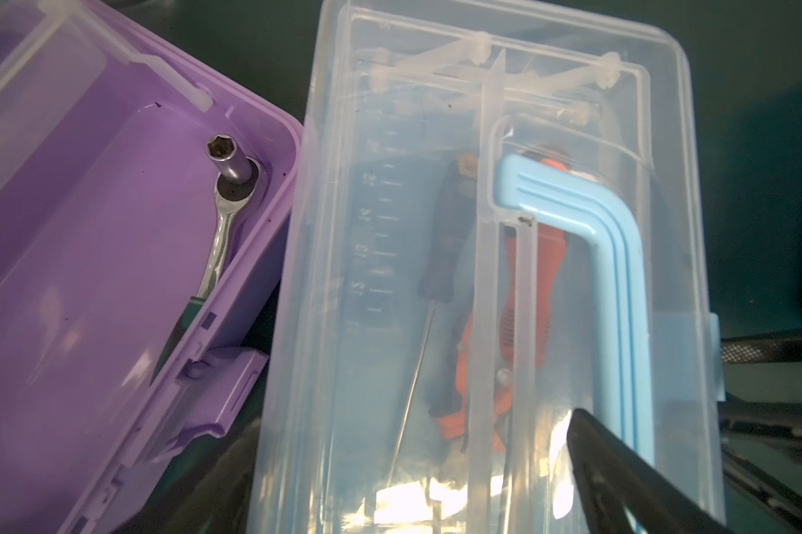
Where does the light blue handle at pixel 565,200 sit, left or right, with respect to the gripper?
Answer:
Right.
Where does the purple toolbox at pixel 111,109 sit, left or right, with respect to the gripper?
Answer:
Left.
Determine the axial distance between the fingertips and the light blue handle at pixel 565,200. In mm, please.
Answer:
33 mm.
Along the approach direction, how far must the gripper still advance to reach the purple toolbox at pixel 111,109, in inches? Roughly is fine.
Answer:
6 in.
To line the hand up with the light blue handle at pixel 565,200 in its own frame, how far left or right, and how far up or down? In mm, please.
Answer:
Right 47 mm, then up 61 mm.
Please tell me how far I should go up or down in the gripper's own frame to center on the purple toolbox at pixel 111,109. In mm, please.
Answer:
Up 83 mm.
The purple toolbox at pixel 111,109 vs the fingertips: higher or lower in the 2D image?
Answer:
Higher.
